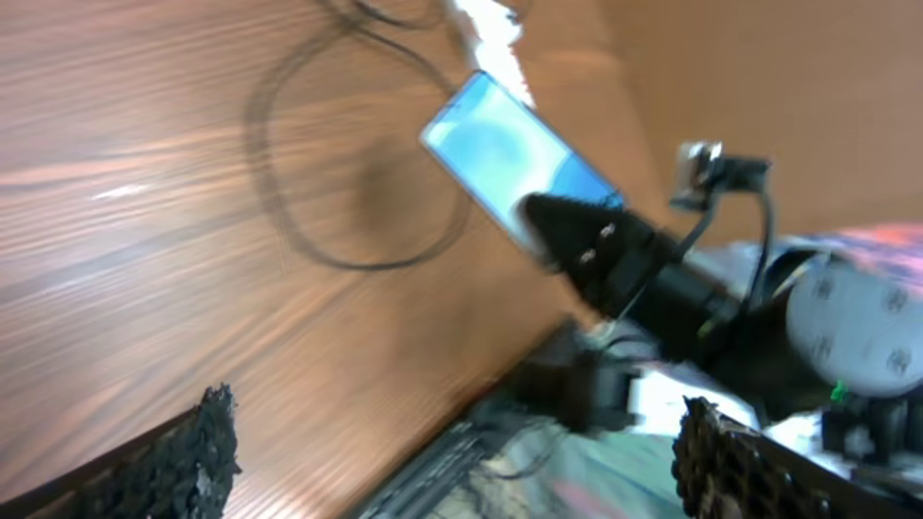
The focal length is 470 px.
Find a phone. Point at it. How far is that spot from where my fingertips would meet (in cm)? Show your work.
Where the fingertips would meet: pixel (458, 426), depth ≈ 9.5 cm
Phone: pixel (498, 149), depth ≈ 35.8 cm
Ahead = object depth - fingertip depth = 35.8 - 9.5 = 26.3 cm
Right of the fingertips ≈ 2.8 cm
Down from the fingertips ≈ -11.8 cm
Distance = √(ahead² + right² + down²) = √(26.3² + 2.8² + (-11.8)²) = 29.0 cm
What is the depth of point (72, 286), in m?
0.334
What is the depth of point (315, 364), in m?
0.442
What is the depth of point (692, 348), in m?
0.282
